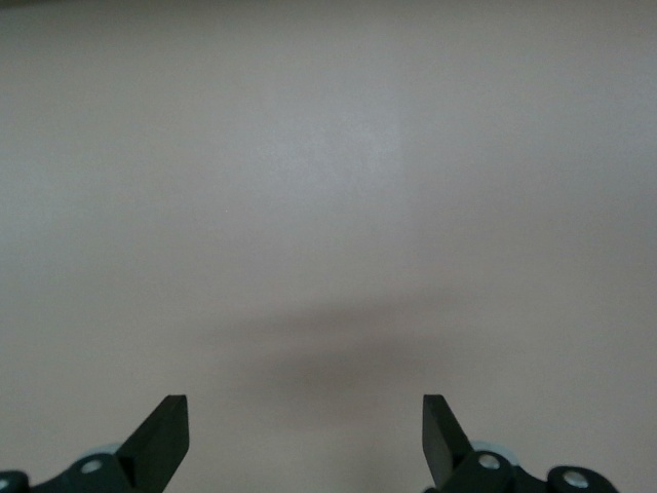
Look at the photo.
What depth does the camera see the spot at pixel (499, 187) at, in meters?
0.576 meters

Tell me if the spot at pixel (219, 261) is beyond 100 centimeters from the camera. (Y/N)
N

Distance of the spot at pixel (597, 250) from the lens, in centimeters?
58.3 centimeters

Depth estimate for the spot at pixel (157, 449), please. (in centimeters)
12.4 centimeters

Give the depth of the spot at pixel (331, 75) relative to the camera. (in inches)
22.1 inches

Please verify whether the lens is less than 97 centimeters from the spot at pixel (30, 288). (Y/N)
Y

